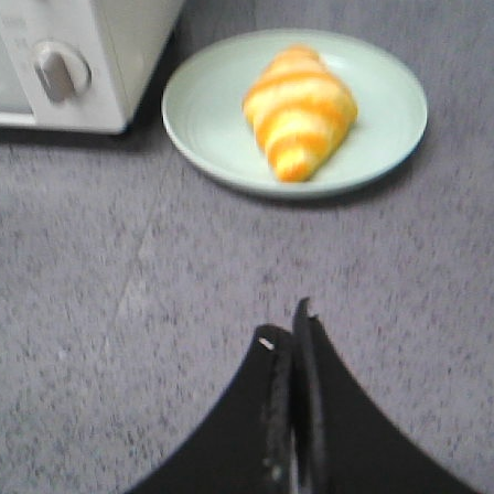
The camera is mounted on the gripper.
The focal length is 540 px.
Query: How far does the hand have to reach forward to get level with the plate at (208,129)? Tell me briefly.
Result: 12.4 inches from the fingertips.
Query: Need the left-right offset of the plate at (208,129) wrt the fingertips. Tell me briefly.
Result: Estimate: 2.4 inches to the left.
